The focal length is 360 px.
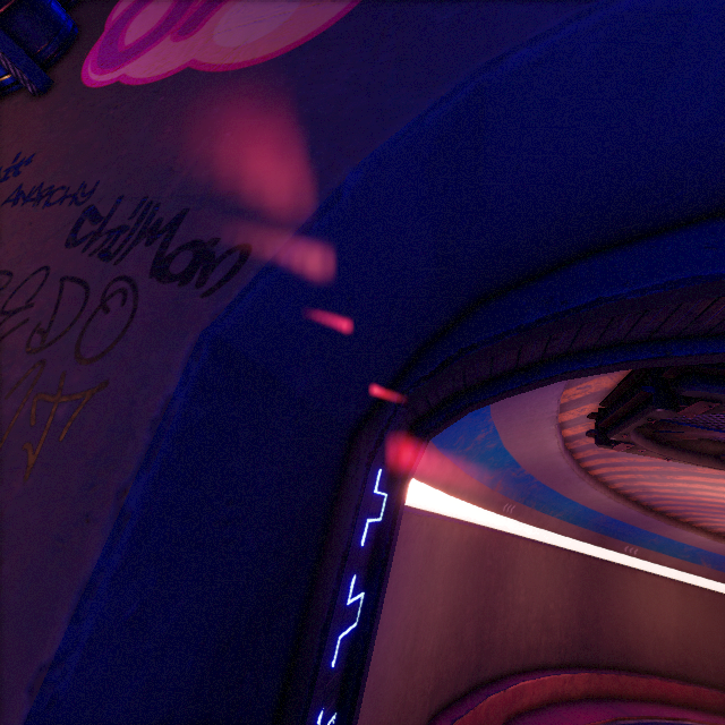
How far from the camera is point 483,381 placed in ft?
19.5

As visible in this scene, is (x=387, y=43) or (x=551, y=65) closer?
(x=551, y=65)

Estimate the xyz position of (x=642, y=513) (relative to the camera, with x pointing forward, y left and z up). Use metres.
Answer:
(22.59, -17.47, -9.43)

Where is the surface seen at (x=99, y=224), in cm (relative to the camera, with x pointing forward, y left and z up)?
(257, 187, 98)

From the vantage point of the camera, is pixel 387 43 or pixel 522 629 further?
pixel 522 629

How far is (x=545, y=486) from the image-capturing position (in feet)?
58.1

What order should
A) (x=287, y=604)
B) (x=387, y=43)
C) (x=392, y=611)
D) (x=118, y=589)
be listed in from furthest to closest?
(x=392, y=611)
(x=287, y=604)
(x=387, y=43)
(x=118, y=589)

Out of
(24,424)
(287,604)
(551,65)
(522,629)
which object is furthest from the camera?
(522,629)

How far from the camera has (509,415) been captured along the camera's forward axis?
29.6ft

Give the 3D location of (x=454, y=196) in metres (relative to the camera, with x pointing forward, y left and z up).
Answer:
(2.71, -0.69, 1.24)

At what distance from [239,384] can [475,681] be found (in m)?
19.6

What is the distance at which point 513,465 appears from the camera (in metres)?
14.0

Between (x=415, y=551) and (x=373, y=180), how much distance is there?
33.7ft

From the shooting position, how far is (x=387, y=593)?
8.58m

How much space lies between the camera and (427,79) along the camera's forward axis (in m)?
2.17

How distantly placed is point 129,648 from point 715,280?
18.3 ft

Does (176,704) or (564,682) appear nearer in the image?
(176,704)

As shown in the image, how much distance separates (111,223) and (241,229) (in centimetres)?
114

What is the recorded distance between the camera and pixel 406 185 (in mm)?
2355

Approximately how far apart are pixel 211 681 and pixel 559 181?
14.7ft

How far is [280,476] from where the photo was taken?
277 cm

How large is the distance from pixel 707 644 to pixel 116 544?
42.1 m

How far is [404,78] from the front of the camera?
7.32 feet
